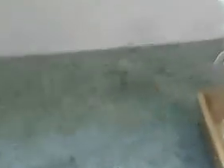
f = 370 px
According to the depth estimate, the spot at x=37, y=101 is 0.436 m from the camera.
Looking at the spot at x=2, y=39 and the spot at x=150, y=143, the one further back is the spot at x=2, y=39.
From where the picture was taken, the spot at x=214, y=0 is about 0.460 m away.
